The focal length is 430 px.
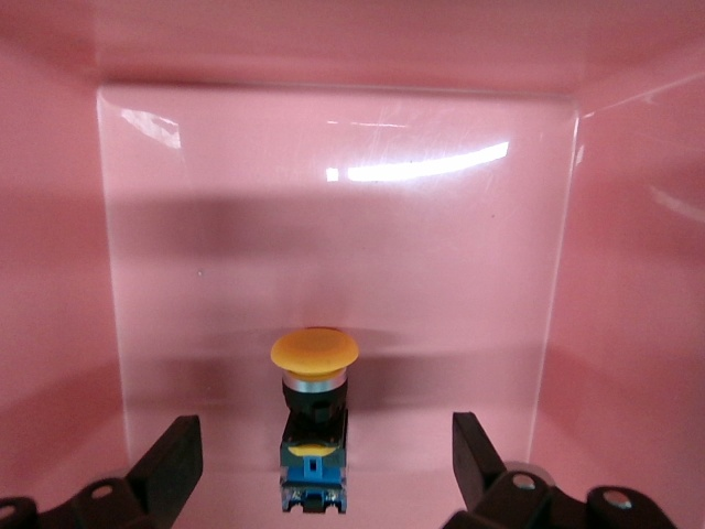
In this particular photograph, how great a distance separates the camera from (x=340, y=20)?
0.121 m

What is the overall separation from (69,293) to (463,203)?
0.183 m

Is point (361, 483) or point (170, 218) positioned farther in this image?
point (361, 483)

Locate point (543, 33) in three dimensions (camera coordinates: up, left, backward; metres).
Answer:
(0.069, -0.056, -0.125)

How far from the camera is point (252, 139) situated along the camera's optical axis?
196mm

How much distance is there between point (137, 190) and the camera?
202 mm

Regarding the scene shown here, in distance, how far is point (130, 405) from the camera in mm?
229

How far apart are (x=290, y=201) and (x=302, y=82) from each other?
53 mm

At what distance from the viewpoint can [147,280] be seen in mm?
212

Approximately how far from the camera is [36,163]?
0.542ft

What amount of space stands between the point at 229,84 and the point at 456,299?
146 millimetres

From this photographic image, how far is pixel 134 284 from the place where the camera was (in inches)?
8.39

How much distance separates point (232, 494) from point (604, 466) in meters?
0.190

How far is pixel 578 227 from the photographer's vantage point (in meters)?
0.185

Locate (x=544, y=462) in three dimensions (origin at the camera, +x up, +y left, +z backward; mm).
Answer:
(-96, -93, -206)

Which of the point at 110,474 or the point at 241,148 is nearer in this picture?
the point at 241,148

